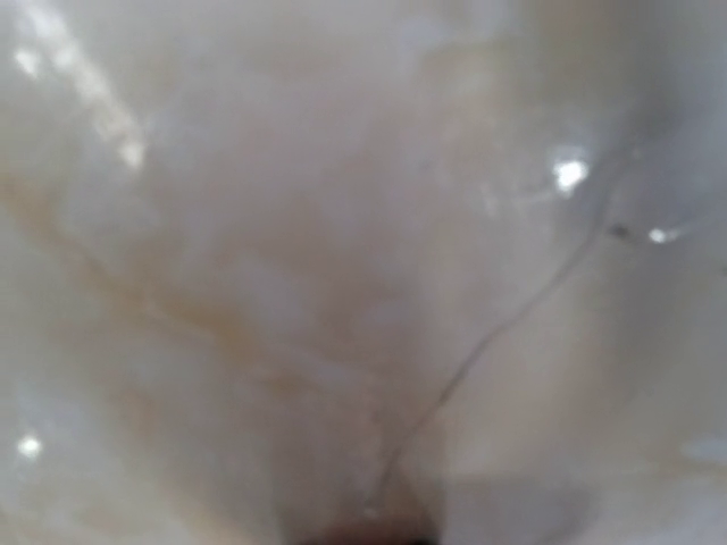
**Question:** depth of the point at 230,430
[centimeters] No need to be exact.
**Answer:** Around 7 centimeters.

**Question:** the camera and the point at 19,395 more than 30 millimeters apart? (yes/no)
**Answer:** Yes.

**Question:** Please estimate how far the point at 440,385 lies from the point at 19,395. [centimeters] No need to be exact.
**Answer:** About 6 centimeters.

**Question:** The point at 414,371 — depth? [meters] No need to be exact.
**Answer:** That's 0.07 meters.

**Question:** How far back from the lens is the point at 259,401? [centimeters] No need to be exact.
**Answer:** About 7 centimeters.

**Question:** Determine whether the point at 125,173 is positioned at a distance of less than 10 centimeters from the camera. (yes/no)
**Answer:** Yes.

